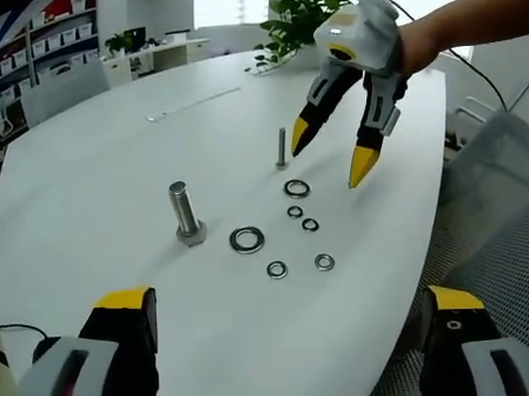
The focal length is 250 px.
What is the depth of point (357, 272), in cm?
22.6
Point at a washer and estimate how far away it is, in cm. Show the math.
Pixel: (245, 239)
Opposite edges: (229, 240), (264, 240)
Size in the image = 264 - 229 = 35 px
Physical size ≈ 3.7 cm
Depth = focal length × physical size / size in the image = 250 × 3.7 / 35 = 26.4 cm
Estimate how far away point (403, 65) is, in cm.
22.8
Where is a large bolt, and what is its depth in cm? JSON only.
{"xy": [183, 211], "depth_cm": 22.5}
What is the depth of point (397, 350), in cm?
16.3
